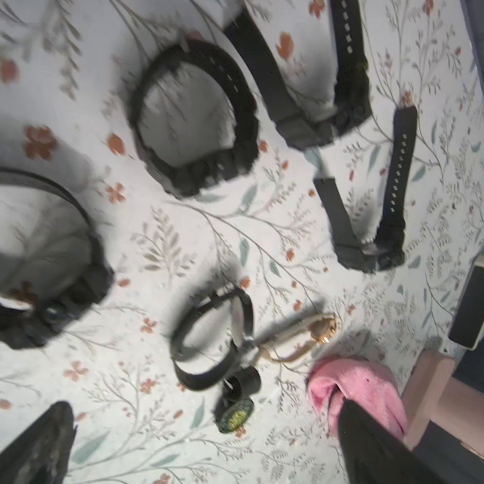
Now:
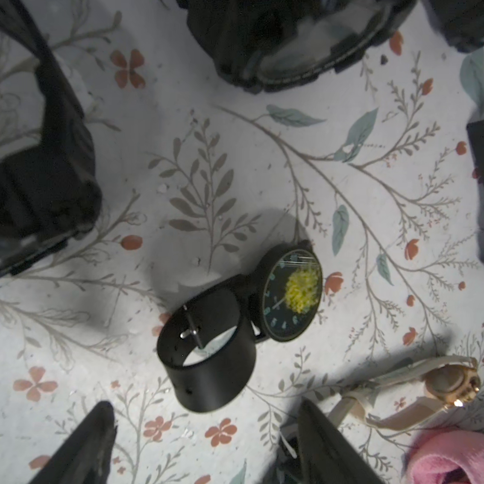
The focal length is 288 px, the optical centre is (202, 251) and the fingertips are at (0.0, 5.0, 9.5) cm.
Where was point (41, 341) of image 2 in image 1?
[77, 346]
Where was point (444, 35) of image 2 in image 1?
[287, 143]
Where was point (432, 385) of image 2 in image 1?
[314, 332]
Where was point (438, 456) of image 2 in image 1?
[323, 377]
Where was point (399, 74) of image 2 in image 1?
[267, 162]
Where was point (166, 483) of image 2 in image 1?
[156, 418]
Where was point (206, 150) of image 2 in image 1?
[161, 225]
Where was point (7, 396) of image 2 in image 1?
[59, 381]
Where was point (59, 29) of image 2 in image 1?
[78, 181]
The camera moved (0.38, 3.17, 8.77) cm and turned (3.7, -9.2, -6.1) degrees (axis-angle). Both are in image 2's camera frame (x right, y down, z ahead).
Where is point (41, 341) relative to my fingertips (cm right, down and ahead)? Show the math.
In image 1: (77, 346)
Lens distortion: small
With the camera's turn undone = (77, 346) rotated by (-3.7, 9.2, 6.1) degrees = (117, 350)
Disparity in x = 117 - 41 = 76 px
Pixels from centre = 117 - 202 = -85 px
Depth = (focal length * move right - pixels from centre * move ahead) / disparity = (288 * 0.38 - (-85) * 8.77) / 76 = (109.44 - (-745.45)) / 76 = 854.89 / 76 = 11.2 cm
Right of the camera: about -6.3 cm
Down from the camera: about 3.3 cm
From the fingertips = (right, down, depth) - fingertips = (-6.3, 3.3, 11.2) - (0.0, 5.0, 9.5) = (-6.3, -1.7, 1.7) cm
Is that point where the fingertips would close? no
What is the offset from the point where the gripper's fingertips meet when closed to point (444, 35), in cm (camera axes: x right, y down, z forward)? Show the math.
In image 1: (287, 143)
Lens distortion: small
With the camera's turn undone = (287, 143) rotated by (-3.7, 9.2, 6.1) degrees = (349, 170)
Disparity in y = 170 - 35 = 135 px
Pixels from centre = 170 - 251 = -81 px
Depth = (focal length * move down - pixels from centre * move ahead) / disparity = (288 * 3.17 - (-81) * 8.77) / 135 = (912.96 - (-710.37)) / 135 = 1623.33 / 135 = 12.0 cm
Right of the camera: about 10.2 cm
Down from the camera: about -8.5 cm
From the fingertips = (right, down, depth) - fingertips = (10.2, -8.5, 12.0) - (0.0, 5.0, 9.5) = (10.2, -13.5, 2.5) cm
Is that point where the fingertips would close? no
